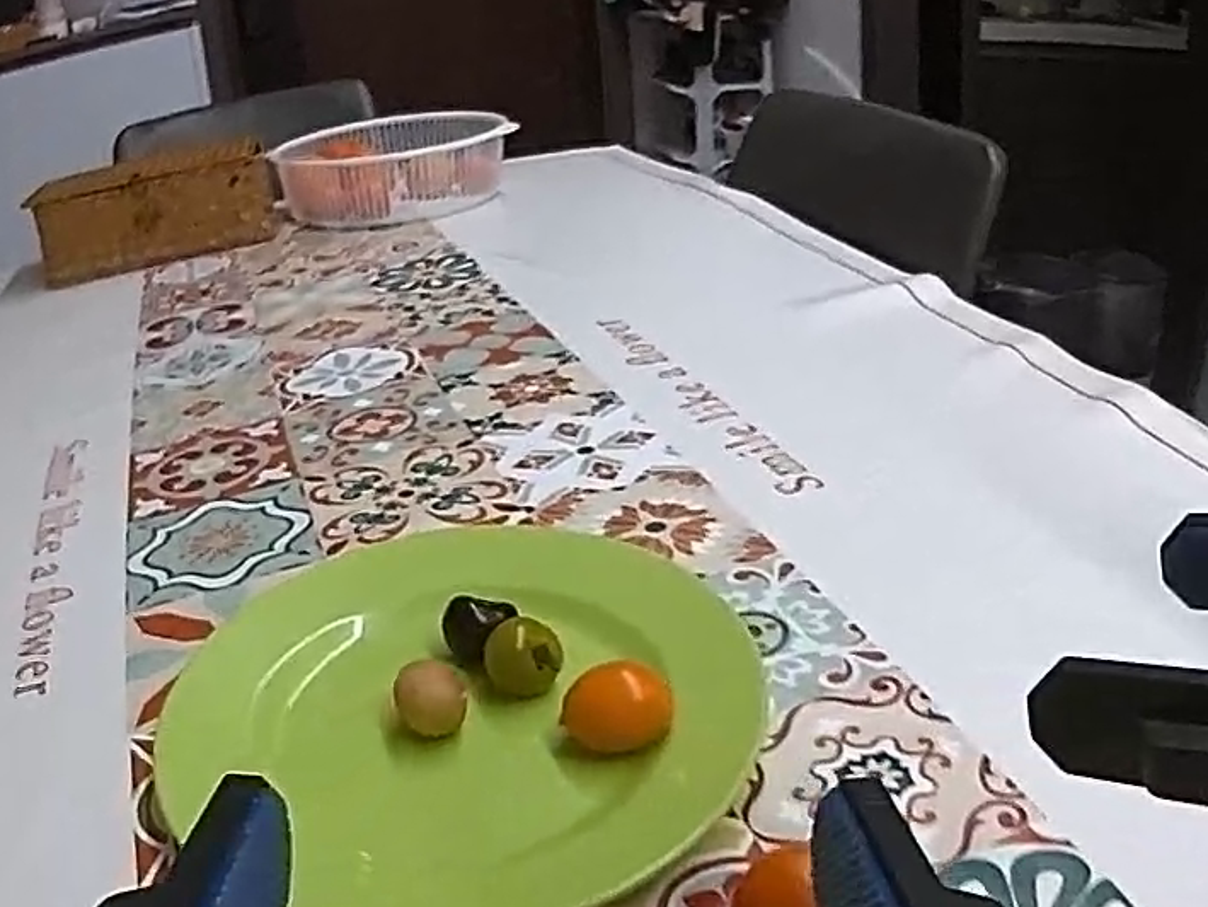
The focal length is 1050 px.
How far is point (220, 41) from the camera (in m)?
1.995
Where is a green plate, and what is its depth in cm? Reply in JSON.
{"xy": [481, 834], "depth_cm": 33.3}
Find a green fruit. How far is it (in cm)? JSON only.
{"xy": [520, 650], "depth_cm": 37.8}
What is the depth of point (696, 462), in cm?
54.6
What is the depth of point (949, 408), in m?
0.582
